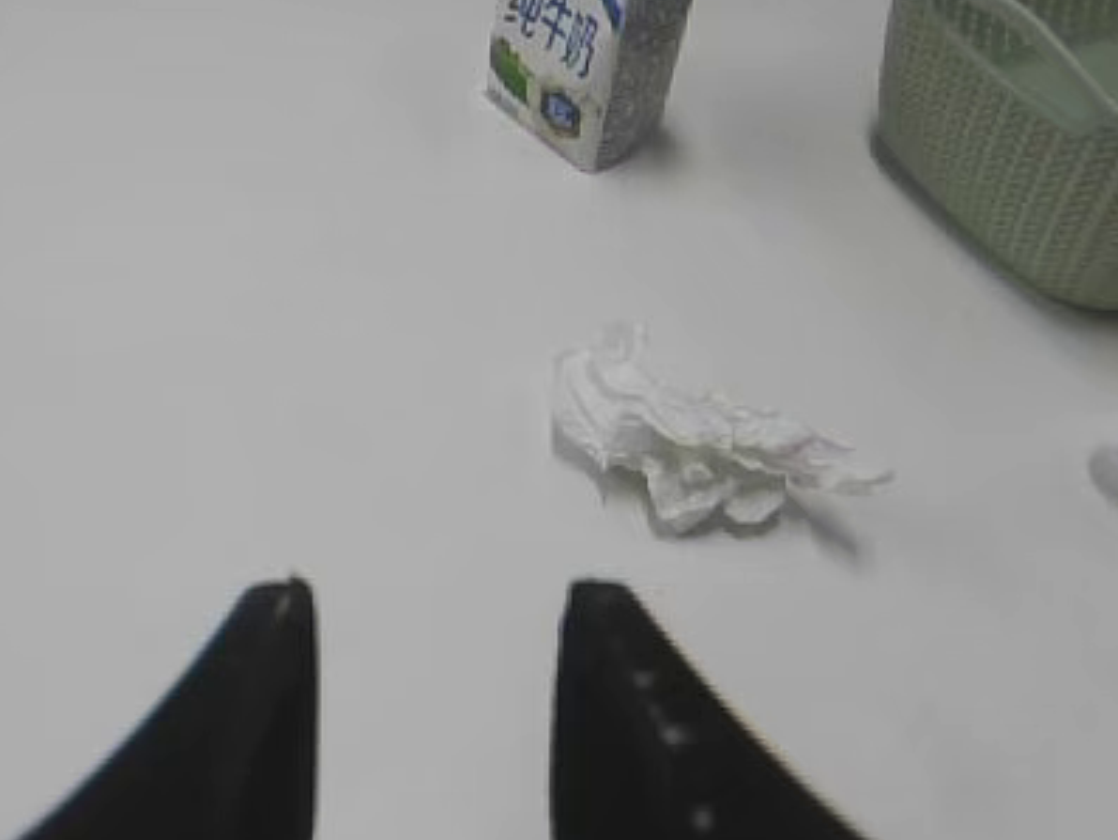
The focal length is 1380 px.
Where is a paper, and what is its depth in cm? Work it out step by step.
Pixel: (716, 458)
Opposite edges: (662, 525), (732, 403)
Apparent size = sqrt((732 - 662)^2 + (525 - 403)^2) = 141 px
True size ≈ 4.1 cm
Distance = focal length * true size / apparent size = 1380 * 4.1 / 141 = 40.1 cm
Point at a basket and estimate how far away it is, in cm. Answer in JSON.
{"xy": [1096, 35], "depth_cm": 59.0}
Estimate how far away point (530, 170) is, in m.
0.516
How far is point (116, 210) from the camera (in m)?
0.490
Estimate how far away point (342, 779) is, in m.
0.347
